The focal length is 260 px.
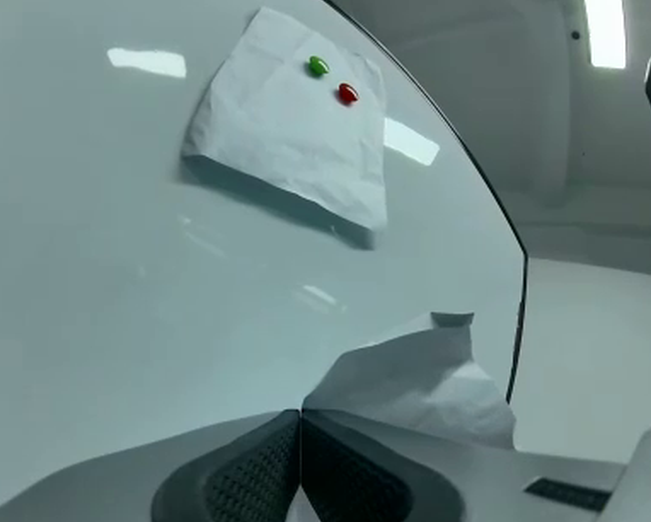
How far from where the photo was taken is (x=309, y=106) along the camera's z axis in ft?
0.86

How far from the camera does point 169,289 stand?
0.15 metres

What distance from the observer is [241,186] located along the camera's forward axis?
199 millimetres

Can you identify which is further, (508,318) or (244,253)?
(508,318)

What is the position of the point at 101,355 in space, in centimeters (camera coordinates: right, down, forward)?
(-13.8, 5.7, 11.8)

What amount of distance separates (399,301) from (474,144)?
7.211 feet

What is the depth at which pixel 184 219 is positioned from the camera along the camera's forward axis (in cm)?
16.9

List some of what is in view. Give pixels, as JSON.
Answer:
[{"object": "sheet", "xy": [423, 377]}]

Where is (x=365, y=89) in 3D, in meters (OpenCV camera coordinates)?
(0.060, -0.243, 0.334)

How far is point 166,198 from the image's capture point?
0.537 ft

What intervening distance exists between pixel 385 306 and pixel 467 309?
0.18 m

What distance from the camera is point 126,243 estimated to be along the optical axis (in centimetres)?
14.3

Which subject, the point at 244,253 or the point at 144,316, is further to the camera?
the point at 244,253

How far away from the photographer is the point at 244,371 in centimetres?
16.9

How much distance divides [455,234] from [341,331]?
26.6 centimetres

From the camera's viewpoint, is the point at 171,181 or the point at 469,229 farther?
the point at 469,229

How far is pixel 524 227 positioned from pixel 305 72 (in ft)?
6.85

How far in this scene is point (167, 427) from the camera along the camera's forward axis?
0.13 m
